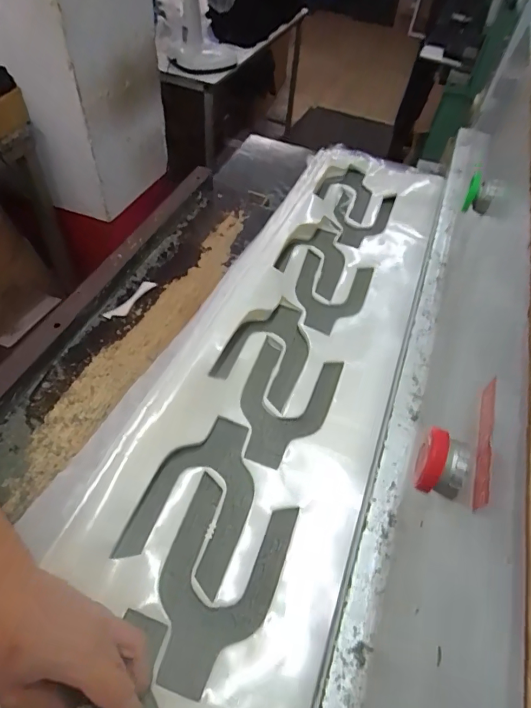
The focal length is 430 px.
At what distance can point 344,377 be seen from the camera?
1.800 ft

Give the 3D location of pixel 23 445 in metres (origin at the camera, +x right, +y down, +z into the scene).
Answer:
(-0.260, 0.098, 0.466)

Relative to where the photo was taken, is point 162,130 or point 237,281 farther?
point 162,130

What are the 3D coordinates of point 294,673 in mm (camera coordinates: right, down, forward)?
(24, 263, 358)

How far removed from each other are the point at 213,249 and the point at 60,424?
0.352 m

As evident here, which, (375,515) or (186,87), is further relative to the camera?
(186,87)

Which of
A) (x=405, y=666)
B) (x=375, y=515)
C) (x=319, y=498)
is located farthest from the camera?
(x=319, y=498)

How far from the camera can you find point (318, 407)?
1.694 ft

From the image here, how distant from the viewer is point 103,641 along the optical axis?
0.318 meters

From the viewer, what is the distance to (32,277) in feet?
6.240

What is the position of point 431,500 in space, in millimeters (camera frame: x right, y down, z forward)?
(133, 118, 349)

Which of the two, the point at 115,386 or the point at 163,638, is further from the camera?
the point at 115,386

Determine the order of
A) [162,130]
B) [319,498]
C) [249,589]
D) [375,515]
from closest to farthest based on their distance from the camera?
[375,515], [249,589], [319,498], [162,130]

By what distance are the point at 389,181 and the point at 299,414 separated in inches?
21.25

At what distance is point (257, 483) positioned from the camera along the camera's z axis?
454 millimetres

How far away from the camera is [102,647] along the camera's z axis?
1.031ft

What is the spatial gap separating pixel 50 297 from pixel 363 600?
83.22 inches

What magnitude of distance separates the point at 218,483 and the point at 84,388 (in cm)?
20.3

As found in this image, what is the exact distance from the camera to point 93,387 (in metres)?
0.519

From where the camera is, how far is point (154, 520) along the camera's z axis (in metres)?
0.417

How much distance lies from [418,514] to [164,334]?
379 mm

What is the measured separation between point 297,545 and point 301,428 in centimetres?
12.8

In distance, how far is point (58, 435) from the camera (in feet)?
1.564
